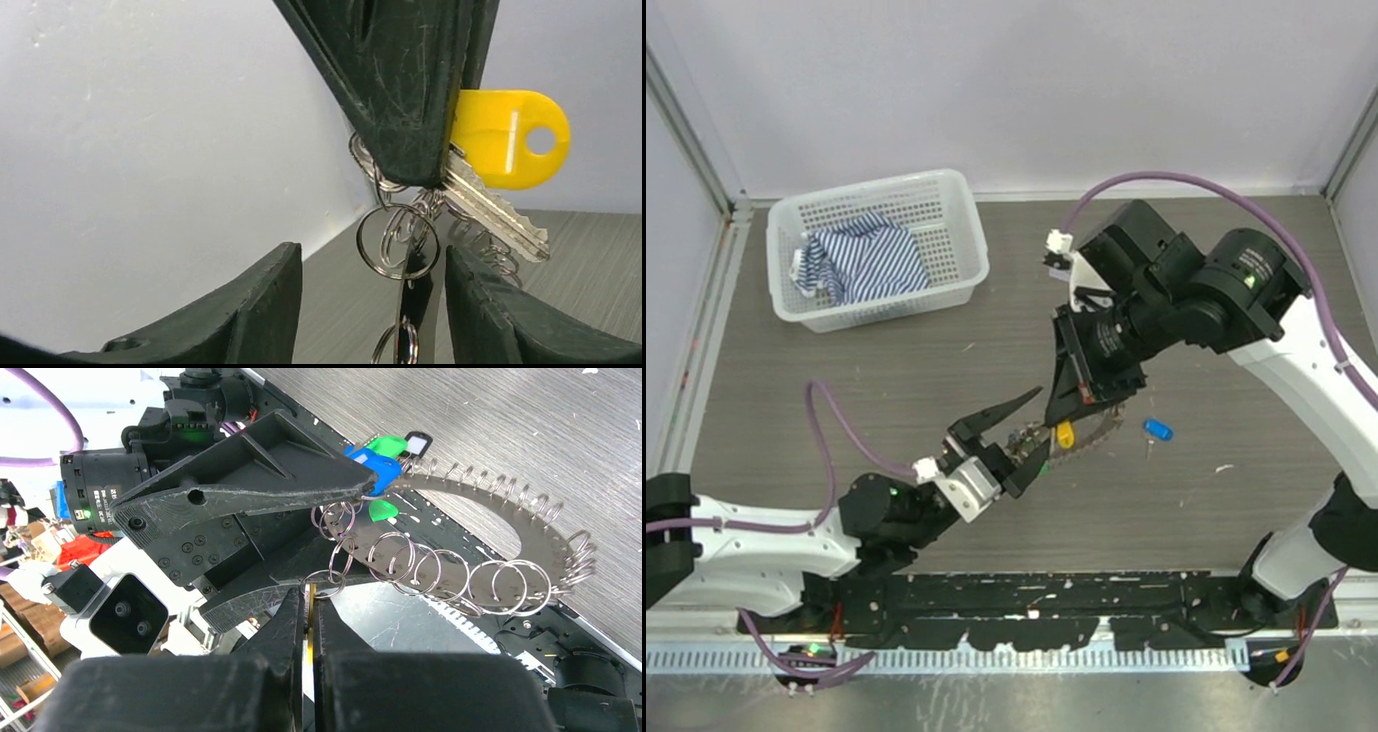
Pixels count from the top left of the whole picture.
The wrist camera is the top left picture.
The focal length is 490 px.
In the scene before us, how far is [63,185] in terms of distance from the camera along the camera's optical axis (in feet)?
2.197

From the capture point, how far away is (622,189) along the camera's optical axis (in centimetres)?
63.9

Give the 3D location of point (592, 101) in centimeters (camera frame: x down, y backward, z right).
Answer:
(-11.1, -62.2, 37.0)

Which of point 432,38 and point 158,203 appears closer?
point 432,38

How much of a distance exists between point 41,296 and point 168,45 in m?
0.385

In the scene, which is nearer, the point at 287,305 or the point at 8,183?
the point at 287,305

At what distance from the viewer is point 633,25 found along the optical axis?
0.550m

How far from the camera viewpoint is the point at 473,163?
0.334ft

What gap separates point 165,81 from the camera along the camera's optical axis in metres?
0.754

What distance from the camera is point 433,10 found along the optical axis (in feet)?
0.332

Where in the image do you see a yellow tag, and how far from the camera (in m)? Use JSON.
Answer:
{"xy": [506, 138], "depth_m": 0.098}

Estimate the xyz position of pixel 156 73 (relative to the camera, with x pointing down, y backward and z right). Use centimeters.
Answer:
(-15.8, -74.5, -23.7)

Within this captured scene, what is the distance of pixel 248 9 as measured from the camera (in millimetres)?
838

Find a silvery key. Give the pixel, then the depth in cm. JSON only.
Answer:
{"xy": [498, 219], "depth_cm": 10.0}

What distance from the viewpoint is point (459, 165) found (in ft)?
0.336

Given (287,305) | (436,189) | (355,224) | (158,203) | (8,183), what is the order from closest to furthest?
(436,189) → (287,305) → (8,183) → (158,203) → (355,224)

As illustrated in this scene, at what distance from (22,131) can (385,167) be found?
66.1cm

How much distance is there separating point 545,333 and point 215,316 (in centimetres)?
5.8

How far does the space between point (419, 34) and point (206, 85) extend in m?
0.728
